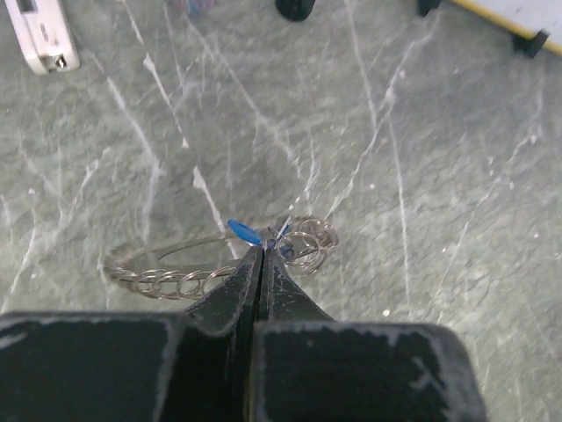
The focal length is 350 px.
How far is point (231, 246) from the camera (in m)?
0.320
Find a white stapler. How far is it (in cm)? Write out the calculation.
Location: (39, 24)
Edges: (18, 41), (66, 25)
Size in the image = √((66 − 18)² + (41 − 25)²) = 51 px
True size ≈ 3.8 cm
Distance = focal length × true size / size in the image = 350 × 3.8 / 51 = 26.1 cm
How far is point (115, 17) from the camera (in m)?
0.321
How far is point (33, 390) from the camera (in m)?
0.031
